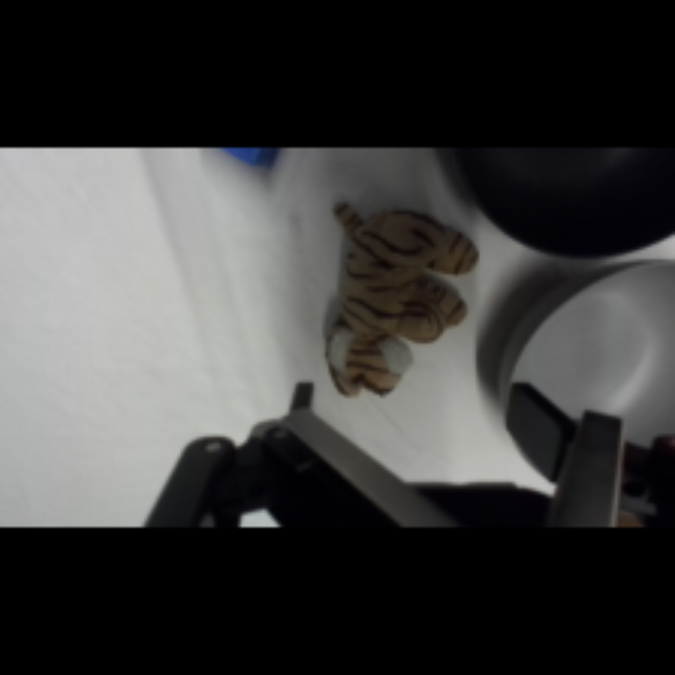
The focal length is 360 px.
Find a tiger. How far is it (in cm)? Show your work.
Location: (387, 293)
Endpoints: (396, 384), (408, 213)
Size in the image = sqrt((408 - 396)^2 + (384 - 213)^2) = 171 px
Actual size ≈ 12.4 cm
Distance = focal length * actual size / size in the image = 360 * 12.4 / 171 = 26.1 cm
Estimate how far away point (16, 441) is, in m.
0.35
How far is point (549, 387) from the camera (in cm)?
31.3
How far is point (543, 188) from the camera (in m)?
0.26
